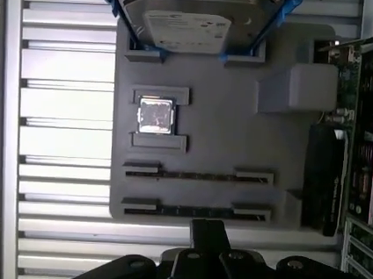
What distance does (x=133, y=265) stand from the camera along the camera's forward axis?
110 millimetres

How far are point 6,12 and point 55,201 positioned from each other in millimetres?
201

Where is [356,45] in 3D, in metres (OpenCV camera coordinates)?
(0.130, -0.072, 0.265)

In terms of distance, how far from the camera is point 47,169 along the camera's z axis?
1.171ft

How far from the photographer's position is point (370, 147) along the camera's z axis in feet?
1.021

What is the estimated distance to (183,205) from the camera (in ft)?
1.151

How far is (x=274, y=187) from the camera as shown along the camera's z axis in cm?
35.1

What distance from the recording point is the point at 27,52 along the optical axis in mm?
348

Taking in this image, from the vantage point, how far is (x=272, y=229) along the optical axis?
0.360 meters

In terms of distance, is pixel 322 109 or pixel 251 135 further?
pixel 251 135

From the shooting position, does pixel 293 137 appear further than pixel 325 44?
Yes

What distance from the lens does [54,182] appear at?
358mm

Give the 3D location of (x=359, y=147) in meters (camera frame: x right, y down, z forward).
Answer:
(0.164, 0.007, 0.330)

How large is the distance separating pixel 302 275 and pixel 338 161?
19.6 centimetres

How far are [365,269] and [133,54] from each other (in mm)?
282

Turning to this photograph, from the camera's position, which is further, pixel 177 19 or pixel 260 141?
pixel 260 141

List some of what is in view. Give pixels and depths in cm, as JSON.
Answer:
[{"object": "thin dark strip", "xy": [198, 176], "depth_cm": 34.7}, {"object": "grey tray", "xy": [217, 133], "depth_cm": 34.7}, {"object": "desk", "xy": [60, 150], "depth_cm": 35.6}]

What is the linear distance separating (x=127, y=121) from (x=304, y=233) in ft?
0.709
